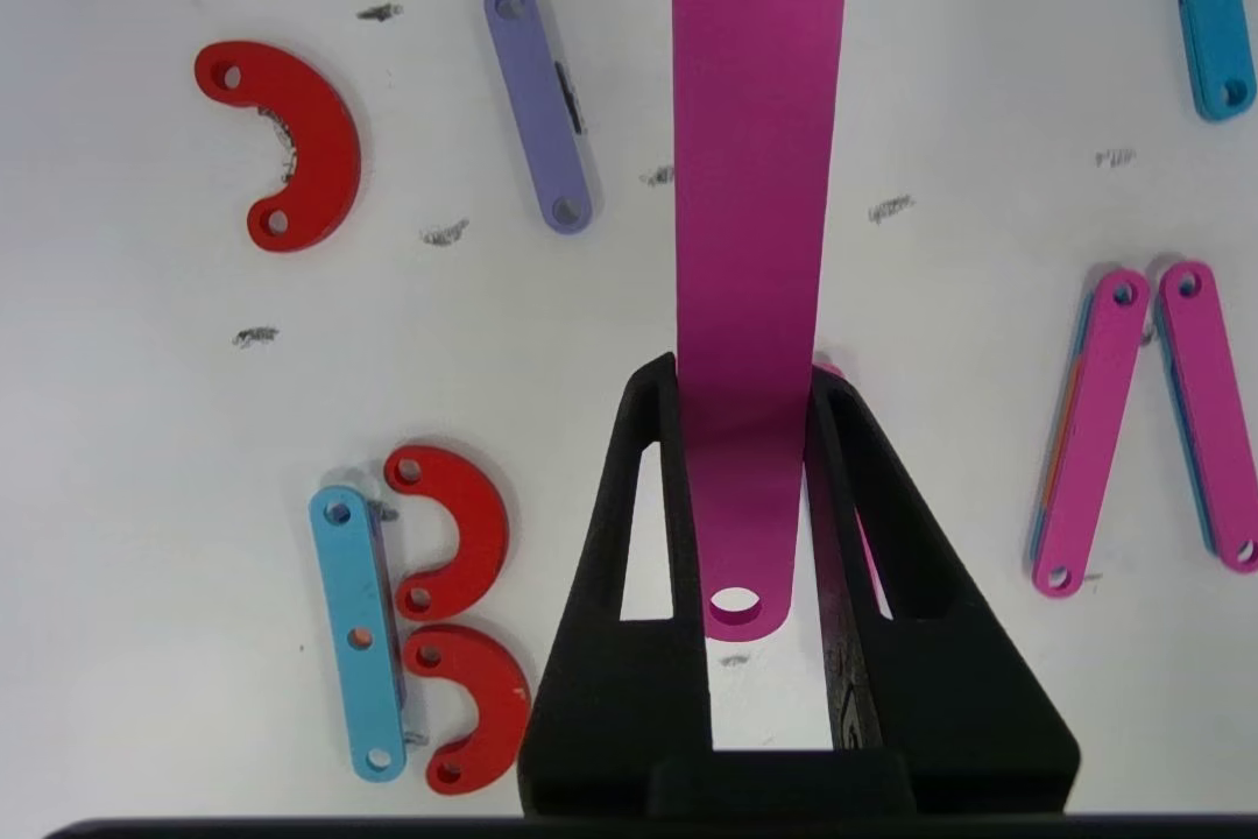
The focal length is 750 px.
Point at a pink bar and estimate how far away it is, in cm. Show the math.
Position in the image: (1099, 382)
Opposite edges: (1048, 596), (1126, 269)
Apparent span = √((1126 − 1048)² + (596 − 269)²) = 336 px
Real span ≈ 13.0 cm
Distance from the camera = focal length × real span / apparent span = 750 × 13.0 / 336 = 29.0 cm
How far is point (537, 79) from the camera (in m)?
0.261
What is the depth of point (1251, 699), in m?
0.323
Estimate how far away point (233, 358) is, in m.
0.276
